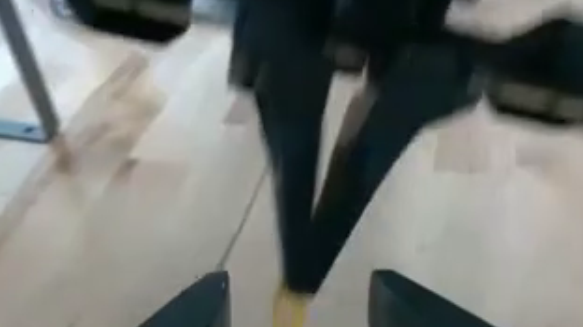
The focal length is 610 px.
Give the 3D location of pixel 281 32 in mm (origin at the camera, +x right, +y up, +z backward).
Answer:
(-3, 39, -181)

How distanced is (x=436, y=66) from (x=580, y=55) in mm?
42

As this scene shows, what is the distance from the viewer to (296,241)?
7.44 inches

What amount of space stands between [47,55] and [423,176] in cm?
30.9

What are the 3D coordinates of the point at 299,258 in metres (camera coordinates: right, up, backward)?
(0.002, -0.030, -0.190)

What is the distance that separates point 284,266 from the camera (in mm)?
191

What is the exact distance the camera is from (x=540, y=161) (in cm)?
33.6

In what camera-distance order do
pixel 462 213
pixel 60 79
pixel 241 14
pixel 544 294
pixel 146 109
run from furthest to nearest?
1. pixel 60 79
2. pixel 146 109
3. pixel 462 213
4. pixel 544 294
5. pixel 241 14

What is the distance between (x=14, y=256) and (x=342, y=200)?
195 mm

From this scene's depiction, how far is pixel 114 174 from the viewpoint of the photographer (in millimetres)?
344

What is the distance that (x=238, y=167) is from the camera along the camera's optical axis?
0.34m

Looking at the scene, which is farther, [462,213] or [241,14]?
[462,213]

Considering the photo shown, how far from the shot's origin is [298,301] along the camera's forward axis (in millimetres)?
268

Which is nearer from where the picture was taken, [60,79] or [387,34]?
[387,34]

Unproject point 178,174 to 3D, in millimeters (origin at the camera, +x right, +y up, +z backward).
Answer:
(-65, -7, -341)

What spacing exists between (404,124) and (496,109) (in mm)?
47

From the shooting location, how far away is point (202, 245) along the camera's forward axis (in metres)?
0.30

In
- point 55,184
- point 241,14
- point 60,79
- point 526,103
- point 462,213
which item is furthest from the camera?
point 60,79

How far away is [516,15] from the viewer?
46.6 centimetres

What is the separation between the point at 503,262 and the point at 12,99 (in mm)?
335

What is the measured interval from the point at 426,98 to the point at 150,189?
19.4cm

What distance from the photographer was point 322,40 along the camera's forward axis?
18.5 centimetres

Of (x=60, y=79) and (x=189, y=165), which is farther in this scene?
(x=60, y=79)
